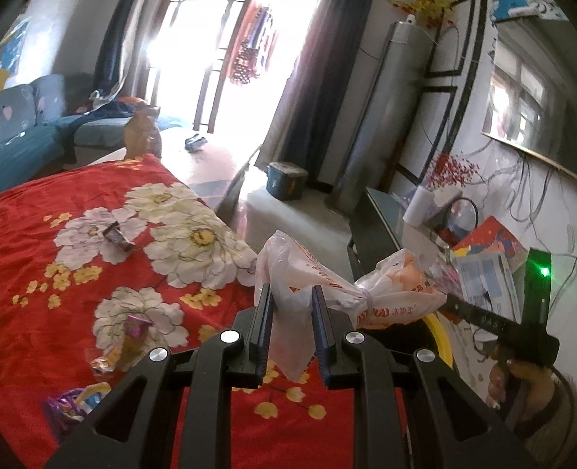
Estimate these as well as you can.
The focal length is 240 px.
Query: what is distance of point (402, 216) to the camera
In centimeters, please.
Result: about 111.6cm
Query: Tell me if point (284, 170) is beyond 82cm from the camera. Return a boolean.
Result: true
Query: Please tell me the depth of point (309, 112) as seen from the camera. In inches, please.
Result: about 70.1in
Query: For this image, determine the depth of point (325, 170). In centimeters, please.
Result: about 214.0cm
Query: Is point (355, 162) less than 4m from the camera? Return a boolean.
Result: true
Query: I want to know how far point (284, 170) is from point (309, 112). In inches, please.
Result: about 22.4in
